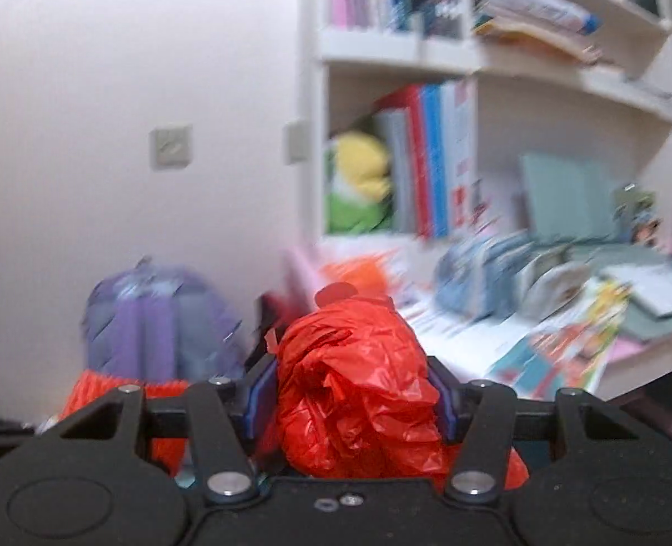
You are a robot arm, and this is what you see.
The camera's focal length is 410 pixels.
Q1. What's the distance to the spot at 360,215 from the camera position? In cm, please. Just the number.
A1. 74.7

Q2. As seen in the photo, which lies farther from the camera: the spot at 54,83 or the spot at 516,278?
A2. spot at 54,83

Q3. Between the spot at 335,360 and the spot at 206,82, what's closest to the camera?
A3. spot at 335,360

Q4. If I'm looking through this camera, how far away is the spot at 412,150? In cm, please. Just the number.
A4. 69.8

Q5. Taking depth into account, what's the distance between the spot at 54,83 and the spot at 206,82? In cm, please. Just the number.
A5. 37.1

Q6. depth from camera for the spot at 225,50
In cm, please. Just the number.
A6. 77.5

